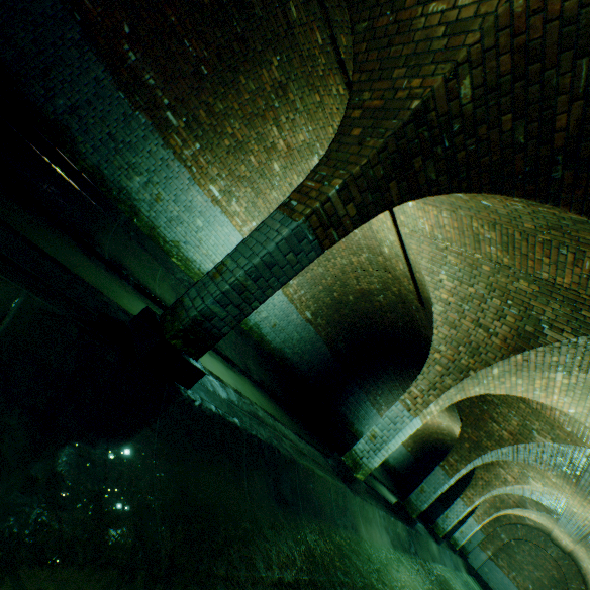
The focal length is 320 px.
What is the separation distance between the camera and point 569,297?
466 cm

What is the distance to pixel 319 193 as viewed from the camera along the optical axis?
3023mm

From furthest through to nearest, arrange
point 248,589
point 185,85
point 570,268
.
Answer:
point 185,85 > point 570,268 > point 248,589

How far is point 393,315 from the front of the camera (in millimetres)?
10984

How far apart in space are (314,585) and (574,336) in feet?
15.7

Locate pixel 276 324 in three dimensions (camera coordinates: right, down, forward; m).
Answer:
(-0.61, 0.95, 10.17)

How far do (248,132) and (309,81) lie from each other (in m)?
1.70

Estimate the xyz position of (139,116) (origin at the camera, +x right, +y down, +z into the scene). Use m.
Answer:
(-2.93, -3.36, 6.07)

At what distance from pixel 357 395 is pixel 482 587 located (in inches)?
580

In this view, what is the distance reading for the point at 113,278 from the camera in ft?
17.7

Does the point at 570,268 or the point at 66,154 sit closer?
the point at 570,268

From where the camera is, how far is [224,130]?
6783mm

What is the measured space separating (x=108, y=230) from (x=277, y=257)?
4.82 meters

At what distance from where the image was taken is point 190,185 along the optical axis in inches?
278

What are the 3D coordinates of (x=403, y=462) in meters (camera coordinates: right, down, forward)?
(7.08, 10.96, 21.18)

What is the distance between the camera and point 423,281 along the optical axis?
7.57 meters

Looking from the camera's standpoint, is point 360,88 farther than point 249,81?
No

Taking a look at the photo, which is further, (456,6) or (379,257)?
(379,257)

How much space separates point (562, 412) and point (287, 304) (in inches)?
278

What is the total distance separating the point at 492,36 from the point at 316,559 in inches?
198

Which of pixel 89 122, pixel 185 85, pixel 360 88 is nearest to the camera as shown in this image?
pixel 360 88

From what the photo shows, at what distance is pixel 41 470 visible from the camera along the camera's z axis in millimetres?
1579

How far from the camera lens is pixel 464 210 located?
16.6 ft
